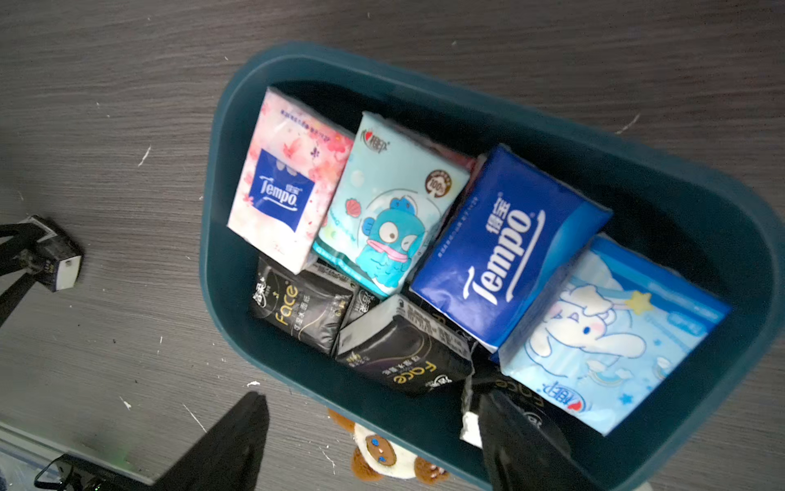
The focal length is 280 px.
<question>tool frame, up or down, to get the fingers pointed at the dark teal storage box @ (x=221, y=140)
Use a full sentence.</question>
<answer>To aim directly at the dark teal storage box @ (x=221, y=140), the end effector must shift, in its own frame, up.</answer>
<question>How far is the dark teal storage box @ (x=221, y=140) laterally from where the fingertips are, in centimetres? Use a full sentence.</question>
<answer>The arm's lateral step to align the jaws with the dark teal storage box @ (x=221, y=140) is 8.0 centimetres left.</answer>
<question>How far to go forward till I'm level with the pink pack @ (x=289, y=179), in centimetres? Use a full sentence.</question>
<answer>Measured along the approach axis, the fingertips are short of the pink pack @ (x=289, y=179) by 7.1 centimetres.</answer>
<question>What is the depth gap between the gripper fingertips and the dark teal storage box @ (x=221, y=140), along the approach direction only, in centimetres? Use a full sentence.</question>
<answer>Only counting the approach direction, the dark teal storage box @ (x=221, y=140) is forward of the fingertip plane by 7.9 centimetres.</answer>
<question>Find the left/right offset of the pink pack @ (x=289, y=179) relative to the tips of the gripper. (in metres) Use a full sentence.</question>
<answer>Taken left-right from the claw, the pink pack @ (x=289, y=179) is located 0.046 metres left.</answer>
